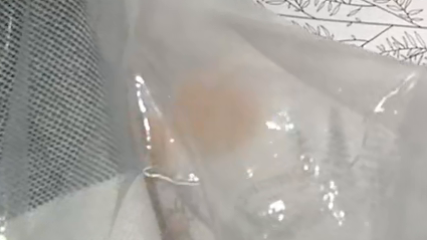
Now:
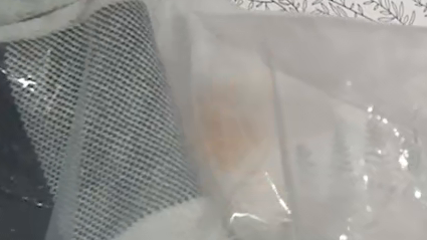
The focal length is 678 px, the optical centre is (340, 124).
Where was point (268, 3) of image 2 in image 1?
out of view
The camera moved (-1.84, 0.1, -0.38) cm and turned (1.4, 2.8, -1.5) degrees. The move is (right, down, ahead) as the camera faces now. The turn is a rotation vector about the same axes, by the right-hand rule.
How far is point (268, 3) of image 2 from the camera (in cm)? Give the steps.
Match in image 1: out of view, so can't triangulate
Depth ≈ 34.5 cm
